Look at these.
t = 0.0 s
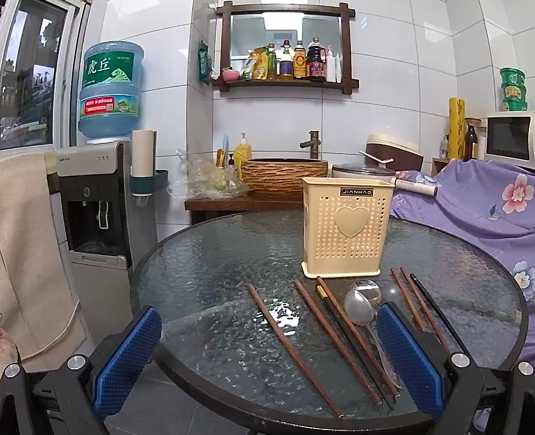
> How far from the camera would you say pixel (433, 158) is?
about 138.0 cm
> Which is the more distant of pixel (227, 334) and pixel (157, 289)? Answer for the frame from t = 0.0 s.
pixel (157, 289)
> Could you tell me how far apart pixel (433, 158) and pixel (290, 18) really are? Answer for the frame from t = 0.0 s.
about 117.8 cm
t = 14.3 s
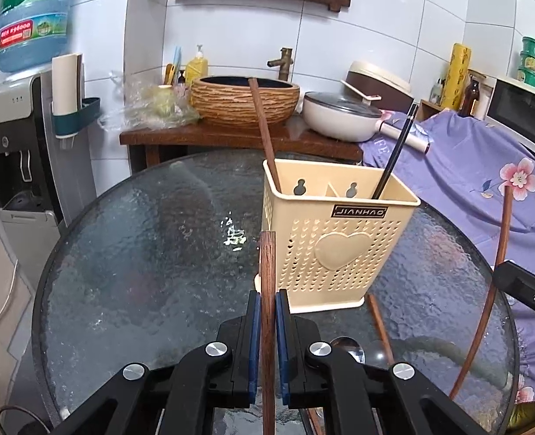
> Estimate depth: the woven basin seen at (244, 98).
about 75.1 cm
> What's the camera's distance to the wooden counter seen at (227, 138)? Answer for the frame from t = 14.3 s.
about 78.4 cm
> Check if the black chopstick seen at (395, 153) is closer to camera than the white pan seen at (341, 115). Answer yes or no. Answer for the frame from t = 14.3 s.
yes
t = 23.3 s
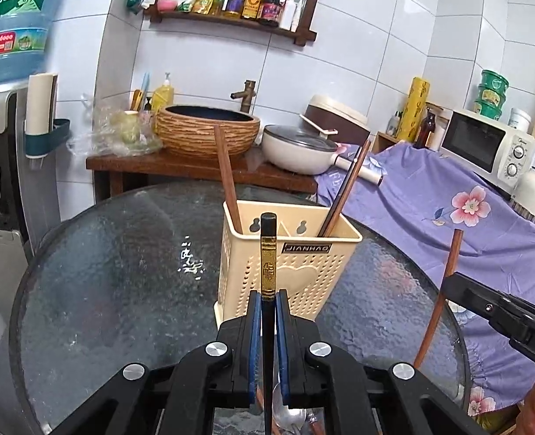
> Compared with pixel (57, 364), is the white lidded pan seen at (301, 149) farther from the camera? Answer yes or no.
yes
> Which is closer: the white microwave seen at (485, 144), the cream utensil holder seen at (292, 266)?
the cream utensil holder
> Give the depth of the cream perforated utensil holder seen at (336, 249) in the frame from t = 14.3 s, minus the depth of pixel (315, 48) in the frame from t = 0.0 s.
-93.9 cm
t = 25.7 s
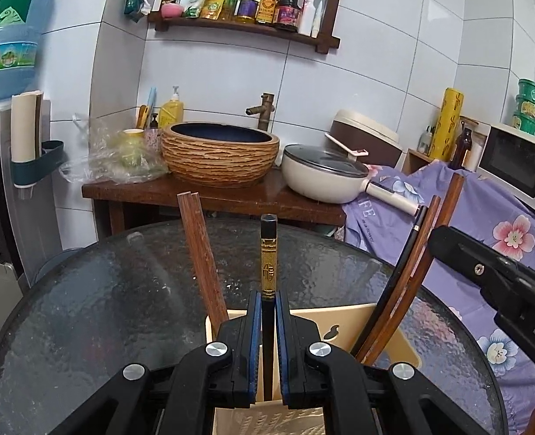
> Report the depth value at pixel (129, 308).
about 33.3 cm
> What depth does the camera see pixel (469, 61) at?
about 90.7 cm
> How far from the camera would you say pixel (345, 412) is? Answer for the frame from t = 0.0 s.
about 18.1 cm
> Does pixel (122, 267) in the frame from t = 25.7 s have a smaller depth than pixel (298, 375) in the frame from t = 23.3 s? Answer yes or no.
no
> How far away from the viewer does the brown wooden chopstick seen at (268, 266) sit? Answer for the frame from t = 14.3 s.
about 12.5 cm
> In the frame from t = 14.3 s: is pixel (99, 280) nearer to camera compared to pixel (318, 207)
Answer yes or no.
no
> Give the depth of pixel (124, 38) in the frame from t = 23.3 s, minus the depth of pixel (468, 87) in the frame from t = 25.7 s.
-17.8 cm
